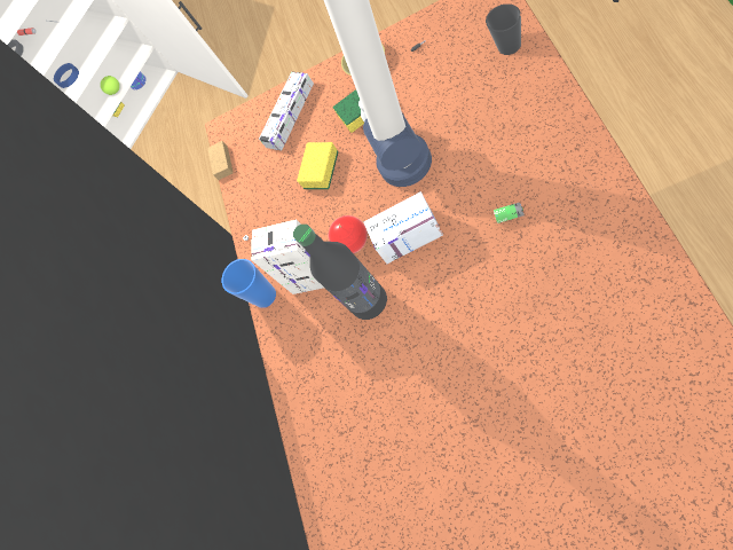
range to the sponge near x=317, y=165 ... 1.41 metres
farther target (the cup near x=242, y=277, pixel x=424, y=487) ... the cup near x=242, y=277
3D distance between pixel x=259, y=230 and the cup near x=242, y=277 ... 0.15 metres
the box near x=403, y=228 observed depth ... 1.24 metres
